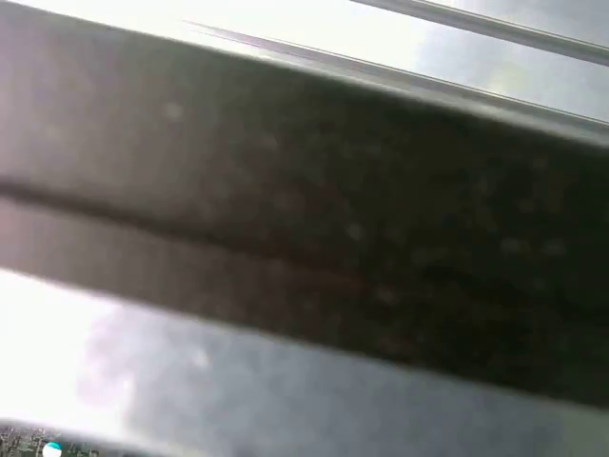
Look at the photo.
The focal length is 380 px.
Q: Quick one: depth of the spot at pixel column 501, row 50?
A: In camera coordinates, the spot at pixel column 501, row 50 has a depth of 18.2 cm.
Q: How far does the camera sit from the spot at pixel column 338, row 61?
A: The spot at pixel column 338, row 61 sits 18.5 cm from the camera.
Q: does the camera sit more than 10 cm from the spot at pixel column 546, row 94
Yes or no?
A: yes
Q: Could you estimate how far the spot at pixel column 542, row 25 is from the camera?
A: Along the camera's viewing axis, the spot at pixel column 542, row 25 is 18.2 cm out.
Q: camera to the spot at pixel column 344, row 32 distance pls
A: From the viewpoint of this photo, the spot at pixel column 344, row 32 is 18.4 cm away.
